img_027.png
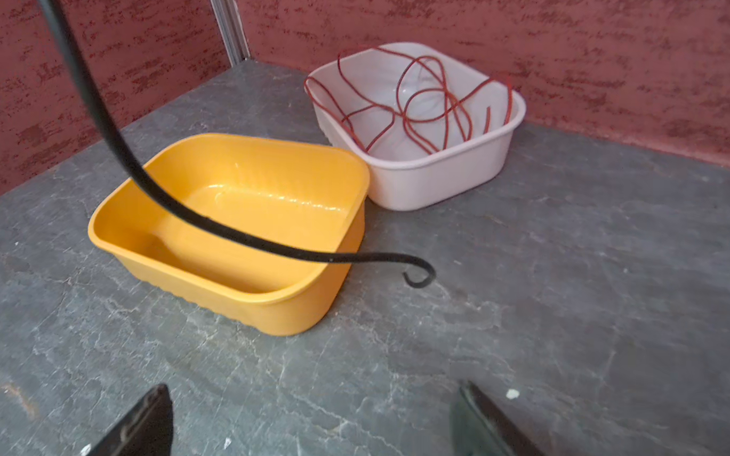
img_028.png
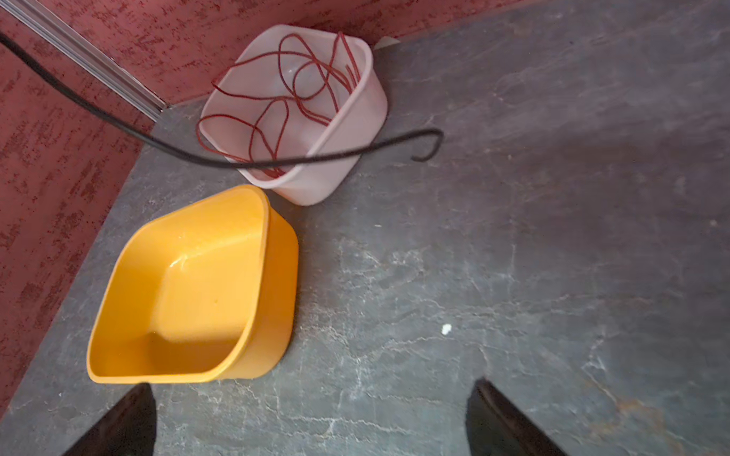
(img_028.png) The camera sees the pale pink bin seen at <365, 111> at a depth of 32.6cm.
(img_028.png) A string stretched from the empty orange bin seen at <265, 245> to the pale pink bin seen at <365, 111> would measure 14.4cm.
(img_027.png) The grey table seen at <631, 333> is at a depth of 26.8cm.
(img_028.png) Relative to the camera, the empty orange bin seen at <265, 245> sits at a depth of 28.4cm.
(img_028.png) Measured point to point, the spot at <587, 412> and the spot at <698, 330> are 6.5cm apart.
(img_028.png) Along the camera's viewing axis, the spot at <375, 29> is 43.4cm out.
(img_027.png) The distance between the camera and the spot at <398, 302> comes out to 29.4cm.
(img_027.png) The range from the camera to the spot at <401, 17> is 48.1cm.
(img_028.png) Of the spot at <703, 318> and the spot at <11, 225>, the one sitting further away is the spot at <11, 225>.
